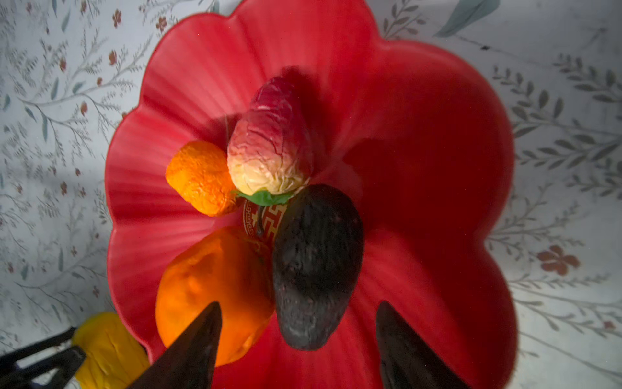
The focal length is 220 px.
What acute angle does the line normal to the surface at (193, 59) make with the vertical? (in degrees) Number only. 40
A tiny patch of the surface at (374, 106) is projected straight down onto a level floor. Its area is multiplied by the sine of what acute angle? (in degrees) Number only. 42
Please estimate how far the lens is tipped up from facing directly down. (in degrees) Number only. 19
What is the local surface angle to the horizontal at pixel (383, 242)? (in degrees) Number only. 42
